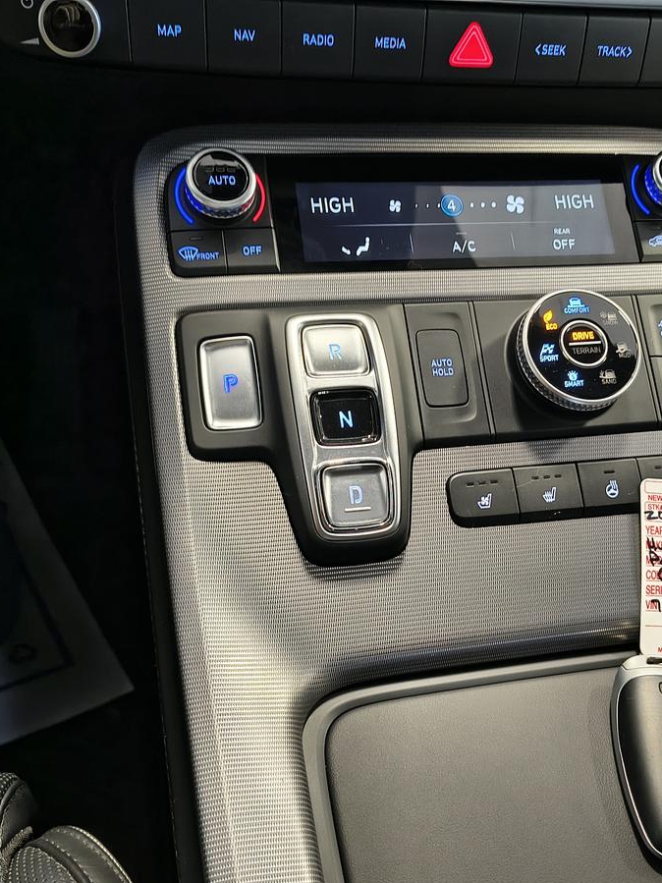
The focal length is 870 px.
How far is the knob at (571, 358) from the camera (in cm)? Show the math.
Endpoints: (516, 351), (642, 351)
Real size ≈ 5.4 cm
Size in pixels = 642 - 516 = 126 px
Distance from the camera = focal length * real size / size in pixels = 870 * 5.4 / 126 = 37.3 cm
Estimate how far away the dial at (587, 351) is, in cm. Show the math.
Endpoints: (516, 351), (642, 351)
Real size ≈ 5.4 cm
Size in pixels = 642 - 516 = 126 px
Distance from the camera = focal length * real size / size in pixels = 870 * 5.4 / 126 = 37.3 cm
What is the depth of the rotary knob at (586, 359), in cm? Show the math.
Endpoints: (516, 351), (642, 351)
Real size ≈ 5.4 cm
Size in pixels = 642 - 516 = 126 px
Distance from the camera = focal length * real size / size in pixels = 870 * 5.4 / 126 = 37.3 cm
